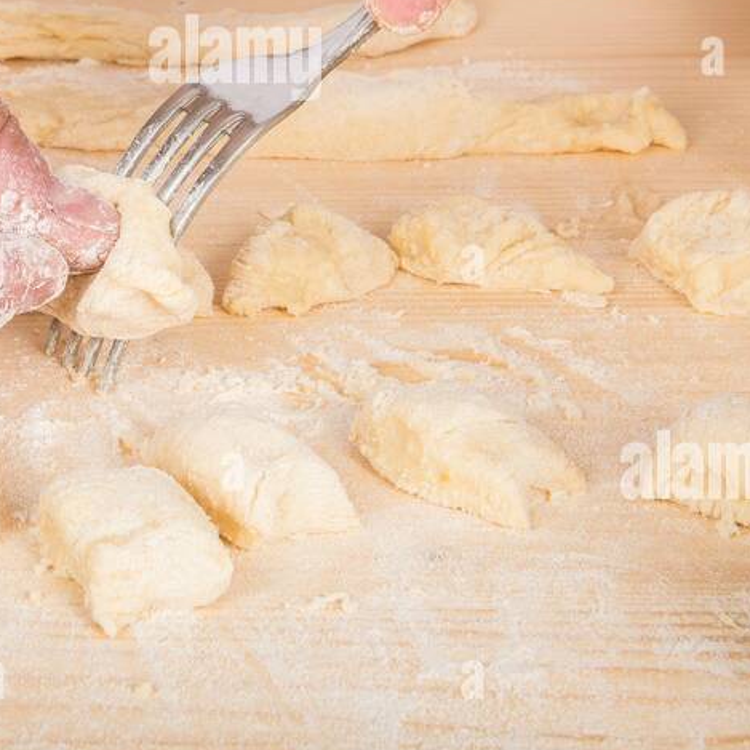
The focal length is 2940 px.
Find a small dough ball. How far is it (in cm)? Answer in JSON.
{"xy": [493, 251], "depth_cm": 56.6}
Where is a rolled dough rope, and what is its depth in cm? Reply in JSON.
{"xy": [354, 114], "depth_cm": 61.8}
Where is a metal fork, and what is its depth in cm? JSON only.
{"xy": [271, 85], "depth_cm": 55.8}
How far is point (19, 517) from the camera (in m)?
0.500
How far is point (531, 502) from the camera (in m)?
0.499
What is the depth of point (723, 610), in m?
0.477
